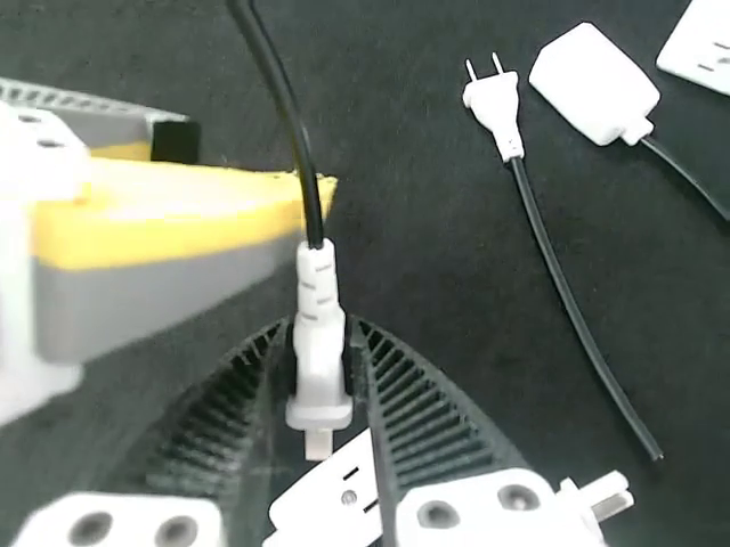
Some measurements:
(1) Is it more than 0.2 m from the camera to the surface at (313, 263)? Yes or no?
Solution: no
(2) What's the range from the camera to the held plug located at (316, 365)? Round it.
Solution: 0.12 m
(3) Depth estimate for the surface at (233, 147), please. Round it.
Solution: 0.25 m
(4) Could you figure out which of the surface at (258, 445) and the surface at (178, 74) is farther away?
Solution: the surface at (178, 74)
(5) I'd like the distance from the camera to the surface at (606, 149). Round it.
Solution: 0.23 m
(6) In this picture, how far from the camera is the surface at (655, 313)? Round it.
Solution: 0.20 m
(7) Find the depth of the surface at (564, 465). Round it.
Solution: 0.19 m
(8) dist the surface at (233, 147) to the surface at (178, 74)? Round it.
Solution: 0.06 m
